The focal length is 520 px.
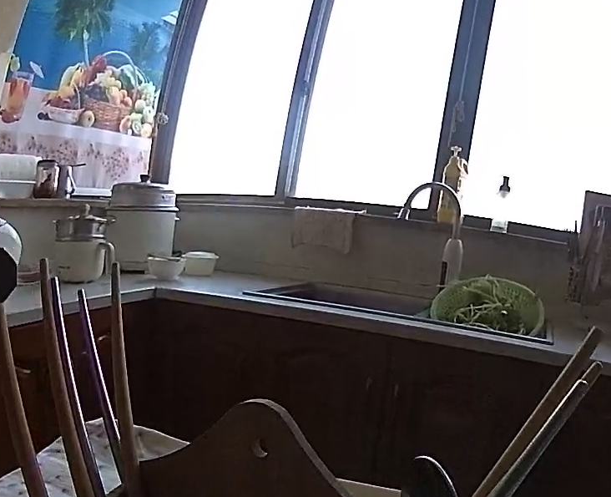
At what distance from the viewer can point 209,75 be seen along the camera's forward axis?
2.342m

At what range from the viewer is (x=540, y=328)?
118.5cm

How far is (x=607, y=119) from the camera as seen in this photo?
159.9 centimetres

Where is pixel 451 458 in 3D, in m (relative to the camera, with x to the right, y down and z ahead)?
(0.331, 0.480, 1.077)

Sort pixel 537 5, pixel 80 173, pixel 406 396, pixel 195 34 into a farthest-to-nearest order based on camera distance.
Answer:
pixel 195 34 → pixel 80 173 → pixel 537 5 → pixel 406 396

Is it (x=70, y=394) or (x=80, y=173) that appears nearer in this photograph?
(x=70, y=394)

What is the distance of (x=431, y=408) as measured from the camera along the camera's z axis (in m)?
1.101

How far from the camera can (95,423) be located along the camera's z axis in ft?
1.795

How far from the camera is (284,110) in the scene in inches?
84.94

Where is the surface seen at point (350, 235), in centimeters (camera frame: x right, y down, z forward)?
(15.1, -4.2, 177.0)

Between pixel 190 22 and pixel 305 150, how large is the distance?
979 millimetres

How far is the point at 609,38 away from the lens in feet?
5.273

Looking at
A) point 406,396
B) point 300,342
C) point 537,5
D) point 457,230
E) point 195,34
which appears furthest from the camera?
point 195,34

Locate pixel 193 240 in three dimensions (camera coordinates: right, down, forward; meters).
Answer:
(-0.467, -0.049, 2.115)

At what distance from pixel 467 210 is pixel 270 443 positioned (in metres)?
1.679

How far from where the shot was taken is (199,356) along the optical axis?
1.383m

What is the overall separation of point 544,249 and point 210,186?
144.8 cm

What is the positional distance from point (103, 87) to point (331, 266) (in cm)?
126.2

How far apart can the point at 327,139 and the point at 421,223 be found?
0.626 metres

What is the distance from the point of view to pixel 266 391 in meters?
1.291

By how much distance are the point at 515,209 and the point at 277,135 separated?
3.351ft

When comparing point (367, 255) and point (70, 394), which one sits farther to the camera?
point (367, 255)
